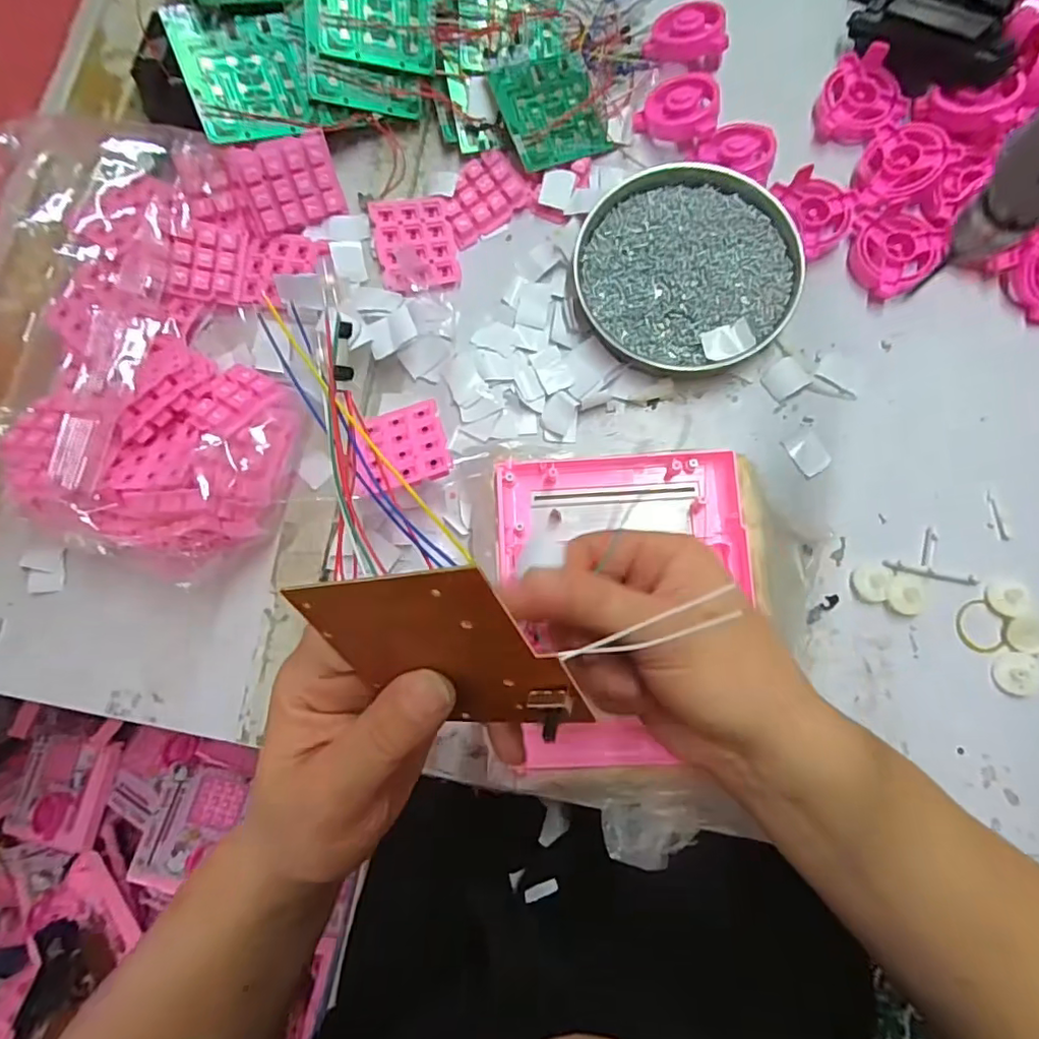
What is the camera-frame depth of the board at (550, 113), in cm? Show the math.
Edge pixels: (529, 59), (567, 165)
True size across the view ≈ 7.4 cm
Size in the image = √((567 - 529)² + (165 - 59)²) = 113 px
Focal length ≈ 600 px
Depth = focal length · true size / size in the image = 600 · 7.4 / 113 = 39.3 cm
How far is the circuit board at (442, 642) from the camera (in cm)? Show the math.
Edge pixels: (282, 590), (592, 720)
True size across the view ≈ 10.1 cm
Size in the image = √((592 - 282)² + (720 - 590)²) = 336 px
Depth = focal length · true size / size in the image = 600 · 10.1 / 336 = 18.0 cm
